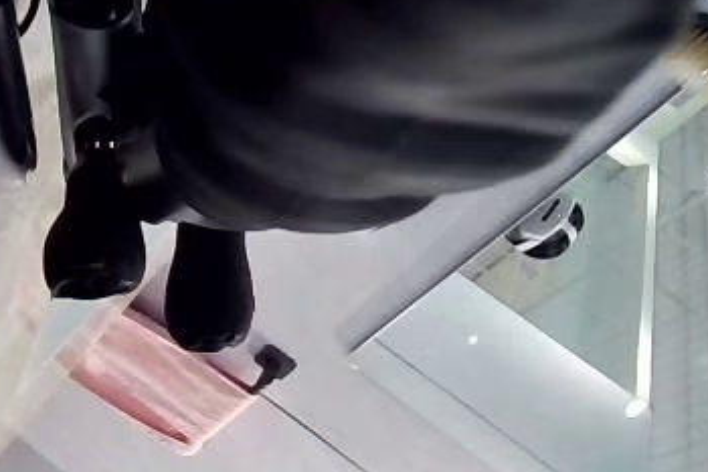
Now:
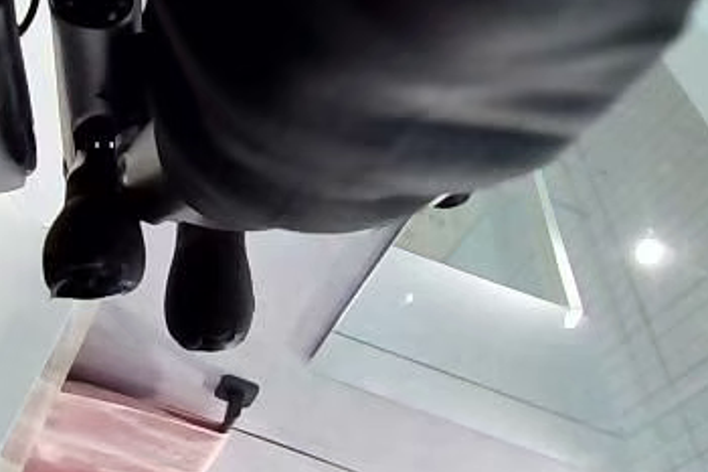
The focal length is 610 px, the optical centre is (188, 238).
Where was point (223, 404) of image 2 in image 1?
[259, 369]
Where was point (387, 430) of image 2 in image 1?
[403, 440]
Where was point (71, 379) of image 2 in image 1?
[133, 308]
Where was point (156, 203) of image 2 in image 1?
on the gripper
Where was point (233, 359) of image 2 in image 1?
[280, 333]
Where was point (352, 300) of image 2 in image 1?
[406, 312]
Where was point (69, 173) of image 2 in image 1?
on the gripper
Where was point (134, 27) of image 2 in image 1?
on the gripper
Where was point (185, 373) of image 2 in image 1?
hidden
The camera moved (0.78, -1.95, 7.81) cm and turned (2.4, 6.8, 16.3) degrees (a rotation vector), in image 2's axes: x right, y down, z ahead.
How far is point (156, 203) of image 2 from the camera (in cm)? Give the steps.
Match in image 1: it moves with the camera, so can't triangulate
Estimated depth ≈ 10.3 cm
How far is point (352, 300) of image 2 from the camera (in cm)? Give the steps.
Match in image 1: (406, 312)
Lens distortion: small
Corrected for the turn = (406, 312) rotated by (-2.4, -6.8, -16.3) degrees = (344, 282)
Parallax in y = 282 - 300 = -18 px
Pixels from centre = 282 - 238 = 44 px
Depth = (focal length × move down - pixels from centre × move ahead) / parallax = (610 × (-1.95) - 44 × 7.81) / (-18) = (-1189.5 - 343.64) / (-18) = -1533.14 / (-18) = 85.2 cm
